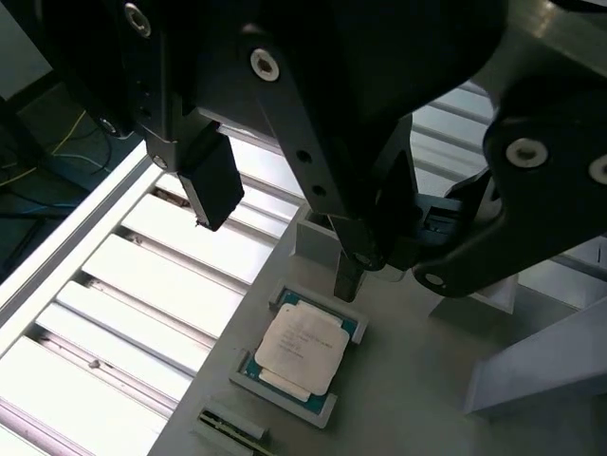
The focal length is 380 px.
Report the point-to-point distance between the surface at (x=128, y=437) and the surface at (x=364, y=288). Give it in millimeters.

About 157mm.

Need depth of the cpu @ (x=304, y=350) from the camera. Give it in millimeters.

The camera is 204mm from the cpu @ (x=304, y=350).

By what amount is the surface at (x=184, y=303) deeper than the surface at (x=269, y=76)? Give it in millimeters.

Approximately 173mm.

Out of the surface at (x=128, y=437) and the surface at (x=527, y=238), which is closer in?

The surface at (x=527, y=238).

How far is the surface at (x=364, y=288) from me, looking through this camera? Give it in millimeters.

About 241mm from the camera.

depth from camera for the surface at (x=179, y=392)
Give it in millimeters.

Approximately 209mm.

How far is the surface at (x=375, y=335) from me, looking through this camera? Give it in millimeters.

225mm from the camera.

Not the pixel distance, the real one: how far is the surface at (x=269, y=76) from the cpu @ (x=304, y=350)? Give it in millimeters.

Best guess: 168mm.

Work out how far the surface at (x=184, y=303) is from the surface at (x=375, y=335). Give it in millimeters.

Just about 120mm.

